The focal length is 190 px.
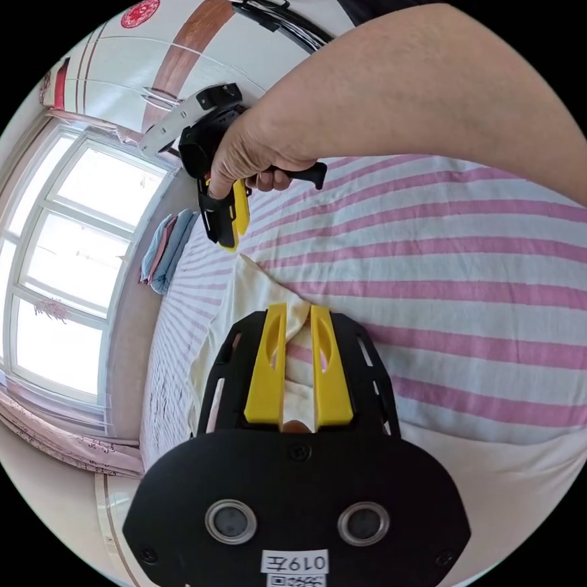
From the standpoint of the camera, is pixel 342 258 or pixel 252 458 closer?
pixel 252 458

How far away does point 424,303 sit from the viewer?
13.7 cm

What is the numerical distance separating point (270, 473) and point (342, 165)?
0.348 m

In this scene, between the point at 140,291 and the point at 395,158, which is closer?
the point at 395,158

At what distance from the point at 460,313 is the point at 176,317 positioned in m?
0.951

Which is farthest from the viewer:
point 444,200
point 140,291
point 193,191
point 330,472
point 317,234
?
point 193,191

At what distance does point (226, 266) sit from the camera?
0.484 meters

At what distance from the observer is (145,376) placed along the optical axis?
1452 millimetres

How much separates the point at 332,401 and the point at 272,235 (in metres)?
0.328

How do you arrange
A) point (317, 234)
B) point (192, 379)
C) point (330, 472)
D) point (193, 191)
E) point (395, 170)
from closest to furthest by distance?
1. point (330, 472)
2. point (395, 170)
3. point (317, 234)
4. point (192, 379)
5. point (193, 191)

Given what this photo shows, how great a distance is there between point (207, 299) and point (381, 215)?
1.620 ft

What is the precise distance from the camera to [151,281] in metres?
1.175

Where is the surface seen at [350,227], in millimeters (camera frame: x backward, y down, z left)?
(-219, -81, -70)

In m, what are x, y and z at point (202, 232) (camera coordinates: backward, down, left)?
(-0.894, -0.323, 0.468)

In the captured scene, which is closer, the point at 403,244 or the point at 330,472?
the point at 330,472

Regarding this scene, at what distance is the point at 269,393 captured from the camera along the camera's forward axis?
6.7cm

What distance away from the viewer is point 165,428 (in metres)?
0.595

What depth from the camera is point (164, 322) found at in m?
1.022

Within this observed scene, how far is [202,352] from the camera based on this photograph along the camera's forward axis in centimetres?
40.8

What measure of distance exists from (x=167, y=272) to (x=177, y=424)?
1101 millimetres

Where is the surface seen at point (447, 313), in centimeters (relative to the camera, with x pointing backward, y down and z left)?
(-12.1, 1.4, -12.2)

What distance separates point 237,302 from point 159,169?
269.1 cm

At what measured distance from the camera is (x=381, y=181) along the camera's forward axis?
0.656ft
